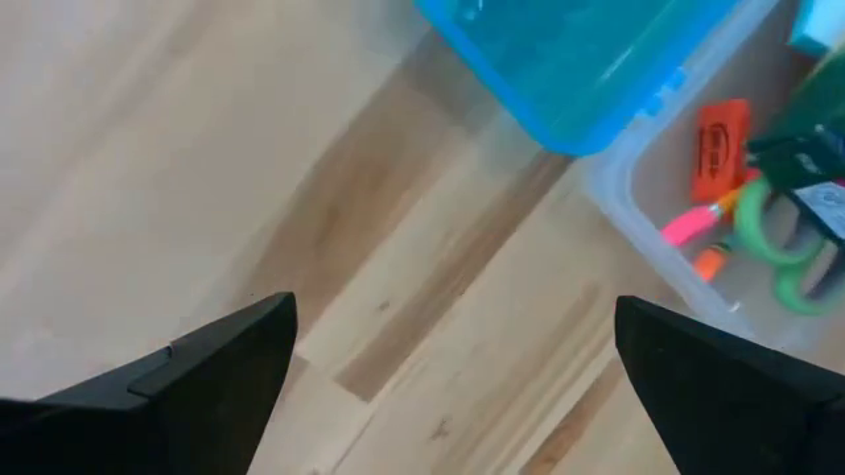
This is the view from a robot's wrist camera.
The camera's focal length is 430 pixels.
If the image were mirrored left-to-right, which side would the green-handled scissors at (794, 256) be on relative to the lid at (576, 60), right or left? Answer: left
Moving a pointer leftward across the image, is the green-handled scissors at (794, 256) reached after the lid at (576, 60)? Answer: no
